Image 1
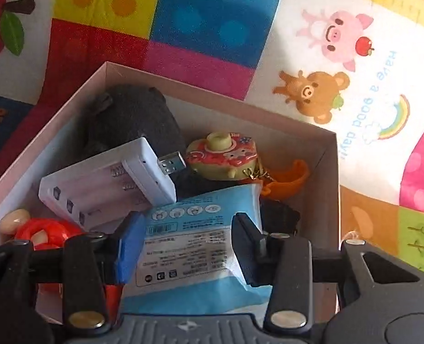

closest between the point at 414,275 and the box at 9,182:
The point at 414,275.
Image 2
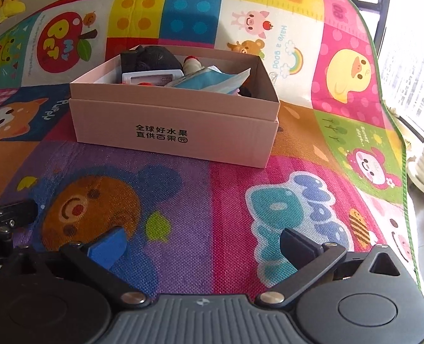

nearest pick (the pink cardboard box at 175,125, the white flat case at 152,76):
The pink cardboard box.
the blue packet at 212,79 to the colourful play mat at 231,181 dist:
9.5cm.
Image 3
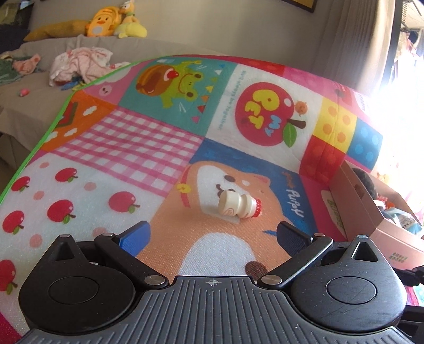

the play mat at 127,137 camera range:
30.4cm.
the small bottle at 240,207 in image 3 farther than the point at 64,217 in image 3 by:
6.1cm.
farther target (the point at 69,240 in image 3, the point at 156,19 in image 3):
The point at 156,19 in image 3.
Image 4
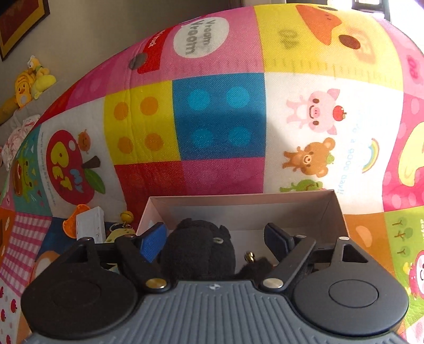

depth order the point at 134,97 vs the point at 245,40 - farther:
The point at 134,97.
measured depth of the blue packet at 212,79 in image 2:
20.5cm.
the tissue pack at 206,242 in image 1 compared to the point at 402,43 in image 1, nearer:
The tissue pack at 206,242 in image 1.
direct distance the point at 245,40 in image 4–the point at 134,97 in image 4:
14.5cm.
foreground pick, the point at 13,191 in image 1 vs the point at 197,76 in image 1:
The point at 13,191 in image 1.
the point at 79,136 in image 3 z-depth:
27.6cm.
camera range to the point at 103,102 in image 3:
35.6cm.
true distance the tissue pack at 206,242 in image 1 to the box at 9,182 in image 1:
11.7cm.
